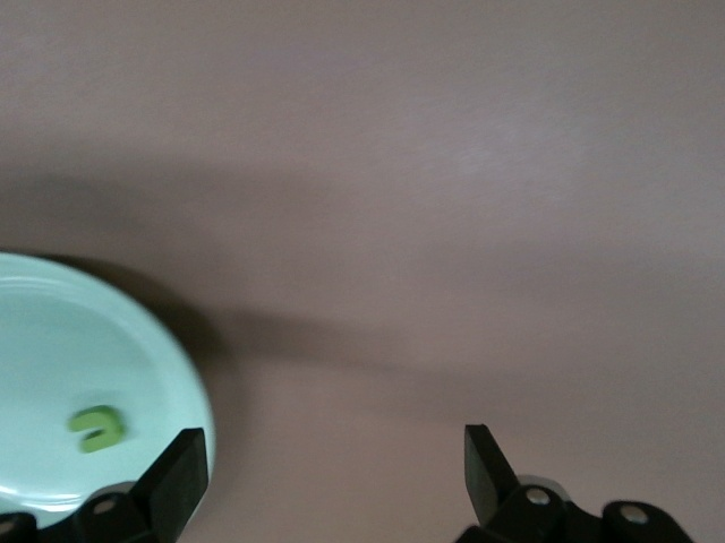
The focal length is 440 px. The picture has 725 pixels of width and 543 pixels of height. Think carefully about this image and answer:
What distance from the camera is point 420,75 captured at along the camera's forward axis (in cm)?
22.7

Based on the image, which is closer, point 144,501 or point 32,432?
point 144,501

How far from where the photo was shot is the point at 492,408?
0.917ft

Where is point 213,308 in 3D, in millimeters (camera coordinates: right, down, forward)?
(-84, 19, 244)

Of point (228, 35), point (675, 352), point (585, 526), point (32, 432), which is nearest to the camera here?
point (585, 526)

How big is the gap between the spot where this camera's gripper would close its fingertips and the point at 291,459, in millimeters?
127

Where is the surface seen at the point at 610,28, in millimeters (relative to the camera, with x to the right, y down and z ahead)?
(131, -131, 232)

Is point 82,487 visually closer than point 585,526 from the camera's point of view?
No

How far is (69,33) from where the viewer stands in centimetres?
20.5

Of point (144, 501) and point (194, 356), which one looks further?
point (194, 356)

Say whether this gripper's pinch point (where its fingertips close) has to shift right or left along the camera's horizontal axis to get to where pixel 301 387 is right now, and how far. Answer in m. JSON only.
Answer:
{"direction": "left", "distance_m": 0.027}

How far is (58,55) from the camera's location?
20.7 centimetres

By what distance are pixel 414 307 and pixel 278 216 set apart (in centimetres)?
9.3

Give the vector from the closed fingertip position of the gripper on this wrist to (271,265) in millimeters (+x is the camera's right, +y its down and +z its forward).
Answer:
(-41, -64, 78)

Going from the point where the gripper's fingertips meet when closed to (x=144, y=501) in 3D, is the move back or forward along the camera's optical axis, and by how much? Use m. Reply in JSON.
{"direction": "back", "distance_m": 0.052}

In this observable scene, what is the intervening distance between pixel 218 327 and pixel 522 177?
0.191 meters

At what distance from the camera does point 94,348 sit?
0.234 m

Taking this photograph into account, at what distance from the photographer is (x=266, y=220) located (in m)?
0.236

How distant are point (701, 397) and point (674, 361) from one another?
0.038m

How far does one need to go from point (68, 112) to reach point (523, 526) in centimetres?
25.3

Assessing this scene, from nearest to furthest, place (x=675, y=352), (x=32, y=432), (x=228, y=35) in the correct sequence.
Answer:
(x=228, y=35) < (x=32, y=432) < (x=675, y=352)

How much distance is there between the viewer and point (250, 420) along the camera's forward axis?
10.35 inches

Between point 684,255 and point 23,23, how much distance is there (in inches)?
14.85

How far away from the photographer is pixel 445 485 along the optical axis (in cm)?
29.0

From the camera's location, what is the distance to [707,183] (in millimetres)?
259

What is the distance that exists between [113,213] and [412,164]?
159 mm

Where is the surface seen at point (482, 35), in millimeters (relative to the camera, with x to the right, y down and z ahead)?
(61, -124, 226)
